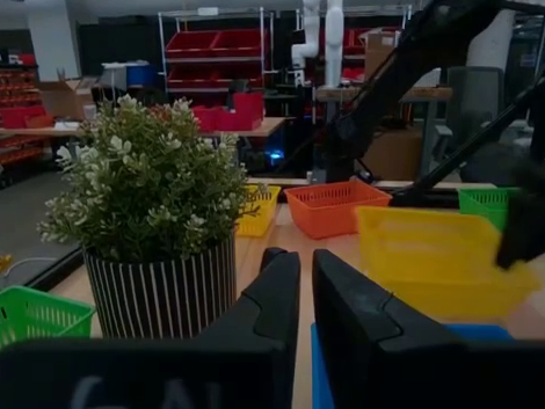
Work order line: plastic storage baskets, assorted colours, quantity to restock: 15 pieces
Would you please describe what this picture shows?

A dark gripper points toward a table holding a leafy plant in a striped pot and several colourful plastic baskets, with robot arms and shelves of red bins behind.

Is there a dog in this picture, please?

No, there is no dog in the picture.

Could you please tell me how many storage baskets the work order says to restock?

The work order says to restock 15 pieces.

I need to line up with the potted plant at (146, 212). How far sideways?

107 mm left

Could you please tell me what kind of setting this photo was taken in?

An indoor workshop or robotics lab

